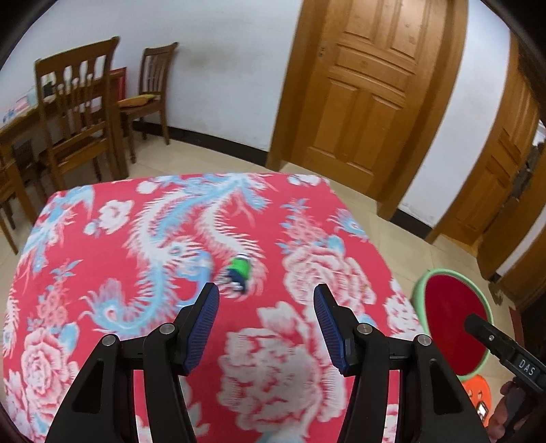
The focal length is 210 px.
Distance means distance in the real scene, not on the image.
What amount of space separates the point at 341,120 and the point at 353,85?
280mm

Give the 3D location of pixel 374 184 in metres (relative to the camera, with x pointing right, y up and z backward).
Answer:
(0.807, 0.371, -1.422)

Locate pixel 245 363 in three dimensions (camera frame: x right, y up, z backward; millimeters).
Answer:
(-20, -115, -161)

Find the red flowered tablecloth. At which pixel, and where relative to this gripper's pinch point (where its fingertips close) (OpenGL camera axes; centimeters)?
[137,245], offset (-16.1, 1.9, -9.2)

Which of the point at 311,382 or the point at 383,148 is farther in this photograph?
the point at 383,148

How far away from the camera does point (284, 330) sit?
19.0 centimetres

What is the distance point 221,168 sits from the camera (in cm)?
141.2

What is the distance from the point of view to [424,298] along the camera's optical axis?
10.45 inches

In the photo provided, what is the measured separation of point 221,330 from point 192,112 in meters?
1.740

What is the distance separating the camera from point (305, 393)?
147 millimetres

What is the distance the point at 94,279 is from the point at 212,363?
0.538ft

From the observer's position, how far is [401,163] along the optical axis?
1160mm

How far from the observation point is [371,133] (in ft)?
3.988

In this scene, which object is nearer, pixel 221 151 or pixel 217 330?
pixel 217 330

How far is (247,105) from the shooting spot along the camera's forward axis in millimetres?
1257

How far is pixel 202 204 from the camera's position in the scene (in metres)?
0.296

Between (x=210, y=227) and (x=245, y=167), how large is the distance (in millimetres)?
1298
